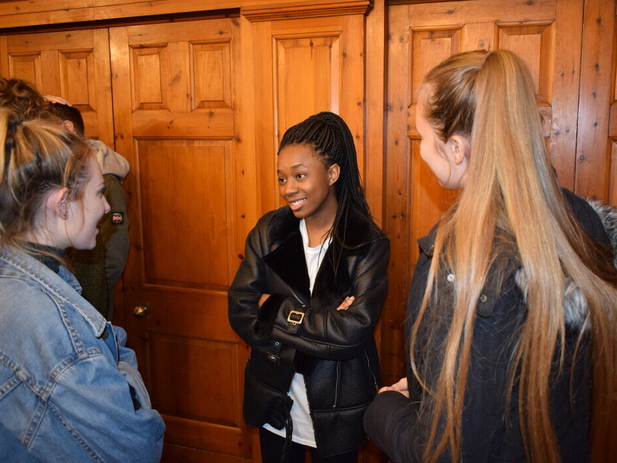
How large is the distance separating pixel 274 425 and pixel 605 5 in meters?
1.85

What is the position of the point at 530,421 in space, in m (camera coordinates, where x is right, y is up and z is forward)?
(0.39, -0.33, 0.93)

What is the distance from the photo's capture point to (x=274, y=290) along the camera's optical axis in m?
1.74

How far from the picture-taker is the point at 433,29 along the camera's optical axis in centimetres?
206

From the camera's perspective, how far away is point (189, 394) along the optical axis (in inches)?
104

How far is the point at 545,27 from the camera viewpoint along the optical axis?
1947mm

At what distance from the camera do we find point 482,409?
36.7 inches

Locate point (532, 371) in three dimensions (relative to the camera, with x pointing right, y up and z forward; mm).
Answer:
(385, -240, 903)

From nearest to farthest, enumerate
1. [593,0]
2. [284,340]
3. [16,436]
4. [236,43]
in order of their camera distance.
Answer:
[16,436] → [284,340] → [593,0] → [236,43]

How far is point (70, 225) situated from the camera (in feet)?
3.75

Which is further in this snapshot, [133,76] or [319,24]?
[133,76]

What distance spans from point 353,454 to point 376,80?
1374 mm

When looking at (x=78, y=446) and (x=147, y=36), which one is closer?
(x=78, y=446)

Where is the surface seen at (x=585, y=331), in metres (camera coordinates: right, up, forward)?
(0.49, -0.18, 0.93)

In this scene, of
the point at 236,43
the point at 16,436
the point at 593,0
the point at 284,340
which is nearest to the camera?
the point at 16,436

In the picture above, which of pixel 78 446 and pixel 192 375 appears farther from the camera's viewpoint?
pixel 192 375

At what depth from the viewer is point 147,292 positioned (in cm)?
265

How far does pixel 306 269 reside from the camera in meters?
1.71

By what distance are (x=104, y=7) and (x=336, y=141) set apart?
1.43m

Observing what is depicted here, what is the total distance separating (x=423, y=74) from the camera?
2.10 m

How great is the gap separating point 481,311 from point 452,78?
452 millimetres

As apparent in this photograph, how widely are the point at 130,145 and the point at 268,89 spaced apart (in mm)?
808

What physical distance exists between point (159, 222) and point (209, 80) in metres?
0.73
